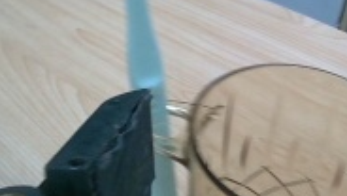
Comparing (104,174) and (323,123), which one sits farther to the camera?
(323,123)

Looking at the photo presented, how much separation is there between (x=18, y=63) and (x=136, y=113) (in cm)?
26.9

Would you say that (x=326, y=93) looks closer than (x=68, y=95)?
Yes

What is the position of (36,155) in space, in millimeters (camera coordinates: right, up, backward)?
(-78, -34, -258)

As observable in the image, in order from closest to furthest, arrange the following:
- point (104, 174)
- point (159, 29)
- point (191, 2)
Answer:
point (104, 174) < point (159, 29) < point (191, 2)

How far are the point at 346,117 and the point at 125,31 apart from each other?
260mm

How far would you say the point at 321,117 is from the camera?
159 millimetres

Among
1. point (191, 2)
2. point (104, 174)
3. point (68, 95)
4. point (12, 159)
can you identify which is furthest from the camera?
point (191, 2)

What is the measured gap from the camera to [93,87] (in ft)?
1.019

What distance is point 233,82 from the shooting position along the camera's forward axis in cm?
14.7

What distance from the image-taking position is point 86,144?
0.257 ft

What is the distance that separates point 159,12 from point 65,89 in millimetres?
143

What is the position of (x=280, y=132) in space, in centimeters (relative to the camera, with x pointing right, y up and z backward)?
(4.4, -1.4, -16.4)

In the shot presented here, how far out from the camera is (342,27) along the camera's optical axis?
1429 millimetres

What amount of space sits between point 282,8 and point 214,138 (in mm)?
313

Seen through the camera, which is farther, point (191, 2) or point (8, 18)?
point (191, 2)

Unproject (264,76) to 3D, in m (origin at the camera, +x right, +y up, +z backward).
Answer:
(0.035, 0.008, -0.152)

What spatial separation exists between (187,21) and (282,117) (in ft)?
0.823

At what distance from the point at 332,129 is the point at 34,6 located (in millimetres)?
331

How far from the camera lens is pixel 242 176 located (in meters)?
0.171

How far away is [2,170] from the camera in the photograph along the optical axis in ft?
0.816

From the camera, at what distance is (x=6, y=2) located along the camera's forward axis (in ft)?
1.354

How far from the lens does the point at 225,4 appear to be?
16.90 inches
